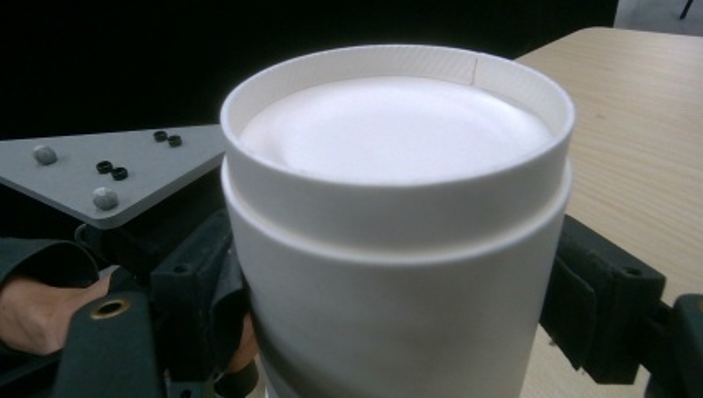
Q1. Tell me: pixel column 596, row 155 or the cup at column 397, row 249, which is nearer the camera?
A1. cup at column 397, row 249

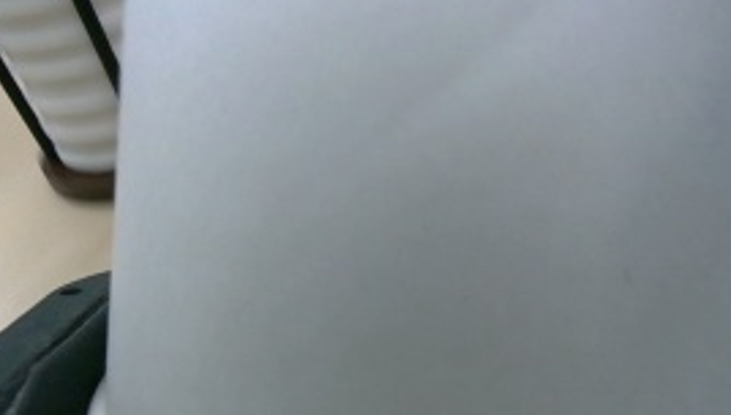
Q2. Tell me: pixel column 99, row 4 or pixel column 560, row 364, which is nearer the camera?
A2. pixel column 560, row 364

